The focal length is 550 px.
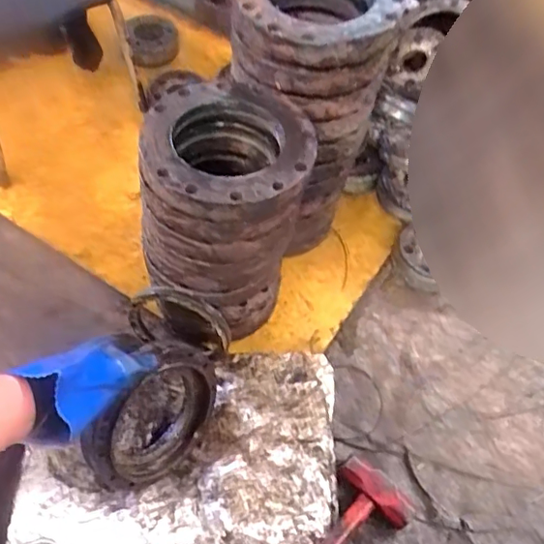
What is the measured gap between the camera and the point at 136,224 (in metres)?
1.00

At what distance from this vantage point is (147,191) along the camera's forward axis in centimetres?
64.0

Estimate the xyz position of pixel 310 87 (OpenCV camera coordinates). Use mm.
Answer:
(43, -218, 675)

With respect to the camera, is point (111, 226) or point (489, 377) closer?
point (489, 377)

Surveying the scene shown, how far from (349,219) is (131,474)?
1.881ft

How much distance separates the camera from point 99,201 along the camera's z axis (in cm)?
103.7

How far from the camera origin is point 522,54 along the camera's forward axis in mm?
1131

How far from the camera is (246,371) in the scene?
0.80 metres

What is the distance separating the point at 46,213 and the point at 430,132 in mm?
713

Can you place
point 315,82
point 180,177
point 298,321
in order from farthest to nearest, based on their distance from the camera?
1. point 298,321
2. point 315,82
3. point 180,177

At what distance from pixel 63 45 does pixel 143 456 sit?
789 mm

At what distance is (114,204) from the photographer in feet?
3.39

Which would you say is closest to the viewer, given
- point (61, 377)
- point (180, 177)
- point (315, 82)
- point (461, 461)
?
point (61, 377)

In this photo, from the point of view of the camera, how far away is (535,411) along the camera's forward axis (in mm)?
862

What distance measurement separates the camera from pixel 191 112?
26.01 inches

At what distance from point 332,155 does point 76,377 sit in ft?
1.54

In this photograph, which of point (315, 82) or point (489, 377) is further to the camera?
point (489, 377)

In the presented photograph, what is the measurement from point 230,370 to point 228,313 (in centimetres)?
10.2

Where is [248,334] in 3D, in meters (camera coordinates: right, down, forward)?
(-0.039, 0.101, 0.871)

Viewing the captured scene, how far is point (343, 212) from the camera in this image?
1.00m

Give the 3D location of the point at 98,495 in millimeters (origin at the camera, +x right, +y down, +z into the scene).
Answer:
(-233, 300, 696)

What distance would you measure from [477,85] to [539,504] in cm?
69.7

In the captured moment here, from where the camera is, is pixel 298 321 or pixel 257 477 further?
pixel 298 321
